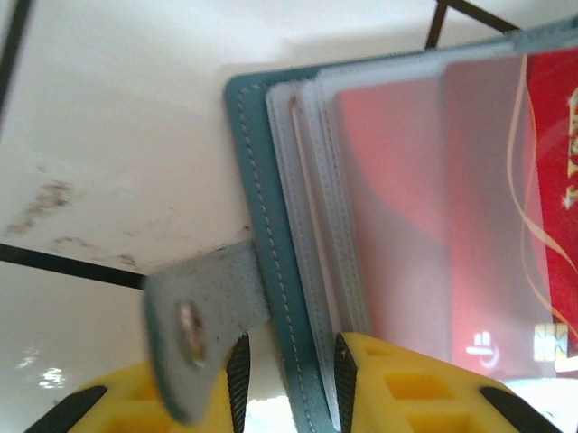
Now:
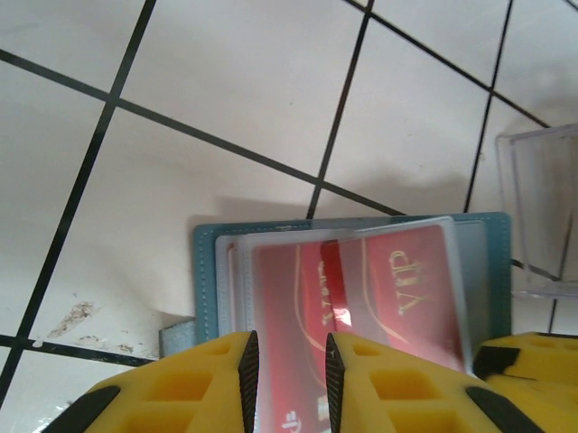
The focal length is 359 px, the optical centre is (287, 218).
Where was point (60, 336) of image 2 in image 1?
[24, 235]
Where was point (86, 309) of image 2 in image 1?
[61, 194]
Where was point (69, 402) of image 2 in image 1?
[48, 340]
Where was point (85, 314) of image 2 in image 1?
[60, 202]
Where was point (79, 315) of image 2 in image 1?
[50, 203]
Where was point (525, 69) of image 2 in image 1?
out of view
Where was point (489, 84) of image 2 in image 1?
out of view
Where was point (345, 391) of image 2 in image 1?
on the gripper
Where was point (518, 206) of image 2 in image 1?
out of view
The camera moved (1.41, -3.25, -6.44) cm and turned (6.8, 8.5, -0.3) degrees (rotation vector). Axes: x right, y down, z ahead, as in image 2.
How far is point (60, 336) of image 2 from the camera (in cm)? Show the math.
Match in image 1: (24, 235)
Lens distortion: small
With the camera's turn undone = (24, 235) rotated by (-6.8, -8.5, 0.3) degrees = (-73, 282)
Shift in x = -73 - 60 = -133 px
Pixels from centre = -73 - 287 = -360 px
Depth = (focal length * move right - pixels from centre * move ahead) / shift = (359 * 1.41 - (-360) * (-6.44)) / (-133) = (506.19 - 2318.4) / (-133) = -1812.21 / (-133) = 13.6 cm
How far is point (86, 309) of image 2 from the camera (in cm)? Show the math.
Match in image 1: (61, 194)
Lens distortion: small
With the camera's turn undone = (61, 194) rotated by (-6.8, -8.5, 0.3) degrees = (-21, 235)
Shift in x = -21 - 86 = -107 px
Pixels from centre = -21 - 287 = -308 px
Depth = (focal length * move right - pixels from centre * move ahead) / shift = (359 * 1.41 - (-308) * (-6.44)) / (-107) = (506.19 - 1983.52) / (-107) = -1477.33 / (-107) = 13.8 cm
